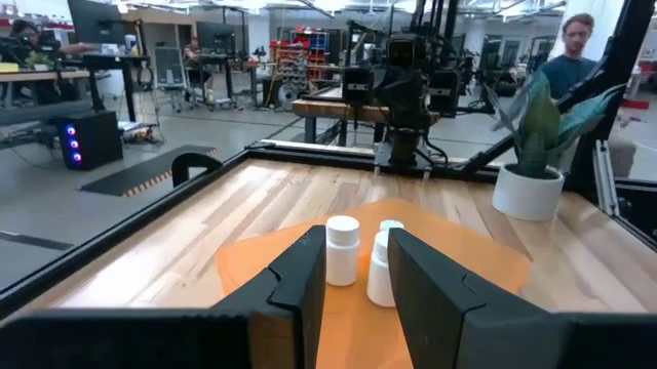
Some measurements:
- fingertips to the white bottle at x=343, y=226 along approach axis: 0.235 m
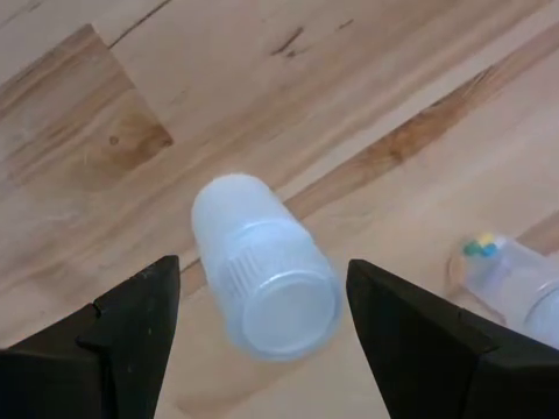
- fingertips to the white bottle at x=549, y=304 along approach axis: 0.031 m
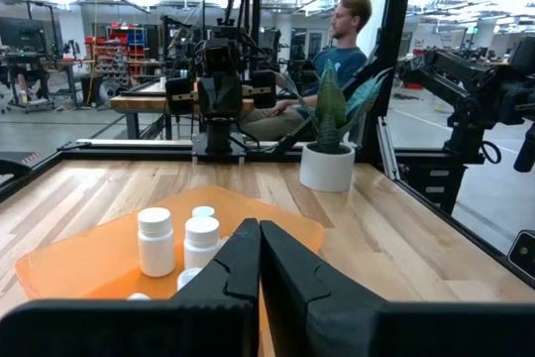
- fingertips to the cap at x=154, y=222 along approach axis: 0.220 m
